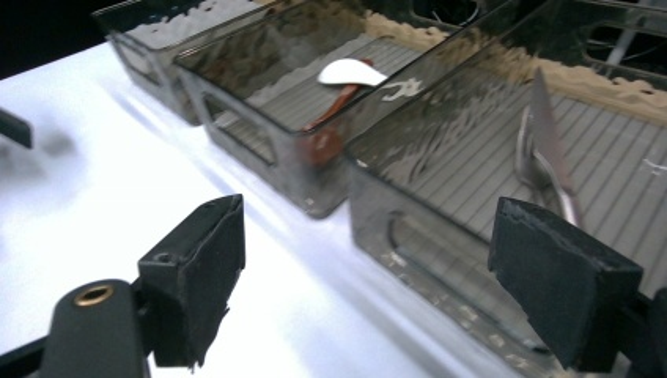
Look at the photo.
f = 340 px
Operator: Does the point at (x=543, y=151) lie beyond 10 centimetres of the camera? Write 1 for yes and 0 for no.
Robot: 1
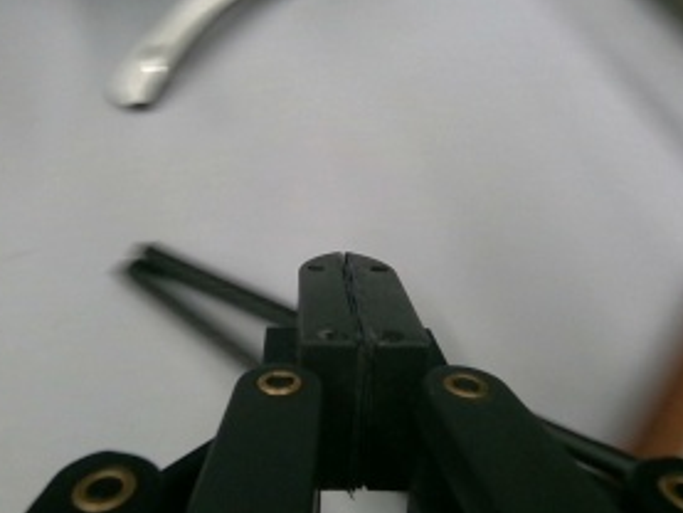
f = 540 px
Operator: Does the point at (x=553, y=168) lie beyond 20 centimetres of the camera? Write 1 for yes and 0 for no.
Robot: 0
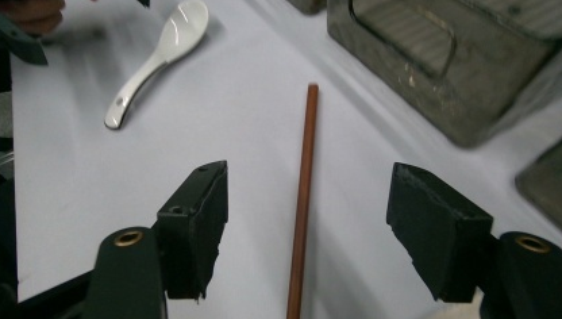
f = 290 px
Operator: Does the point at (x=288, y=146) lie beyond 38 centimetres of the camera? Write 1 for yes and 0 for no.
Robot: 0
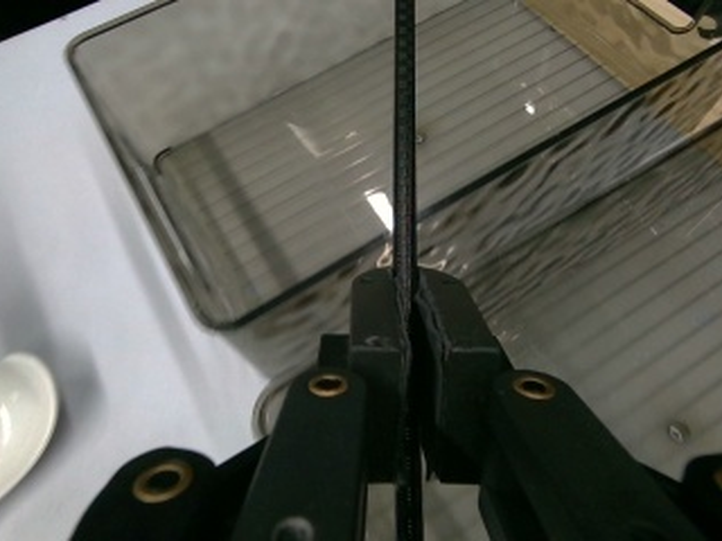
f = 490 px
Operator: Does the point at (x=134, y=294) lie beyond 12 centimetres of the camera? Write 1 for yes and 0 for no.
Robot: 1
